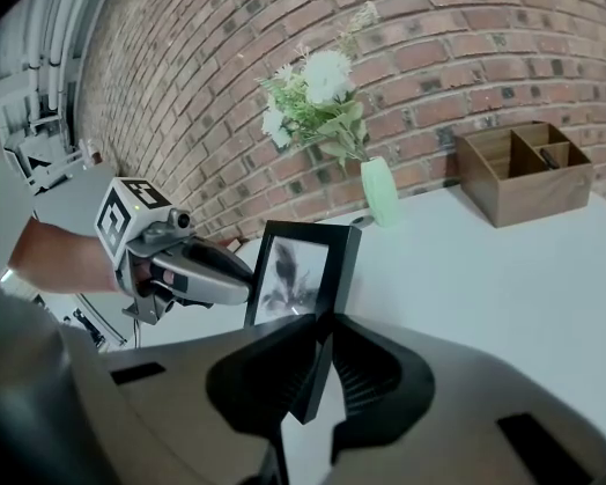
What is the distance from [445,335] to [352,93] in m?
0.336

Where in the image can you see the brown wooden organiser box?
(530, 171)

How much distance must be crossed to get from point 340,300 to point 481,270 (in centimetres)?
17.8

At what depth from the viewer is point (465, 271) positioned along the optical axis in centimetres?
15.2

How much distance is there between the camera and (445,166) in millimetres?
283

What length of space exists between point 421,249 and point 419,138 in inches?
9.58

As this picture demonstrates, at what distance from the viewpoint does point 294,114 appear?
225 millimetres

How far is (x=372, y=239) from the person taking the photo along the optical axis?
0.976ft

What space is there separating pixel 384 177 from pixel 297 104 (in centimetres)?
17.6

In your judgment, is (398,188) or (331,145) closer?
(331,145)

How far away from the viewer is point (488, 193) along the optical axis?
0.525 ft

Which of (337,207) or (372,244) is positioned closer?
(372,244)

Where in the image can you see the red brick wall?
(421, 31)

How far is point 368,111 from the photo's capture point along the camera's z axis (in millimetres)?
287

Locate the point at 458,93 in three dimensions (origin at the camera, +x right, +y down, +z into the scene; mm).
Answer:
(291, -290, 189)

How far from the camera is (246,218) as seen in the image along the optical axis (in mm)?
589

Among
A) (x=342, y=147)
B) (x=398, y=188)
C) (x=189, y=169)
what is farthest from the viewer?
(x=189, y=169)

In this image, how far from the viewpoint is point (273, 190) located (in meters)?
0.485

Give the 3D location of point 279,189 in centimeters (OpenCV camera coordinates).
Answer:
(-6.8, -14.7, 47.7)
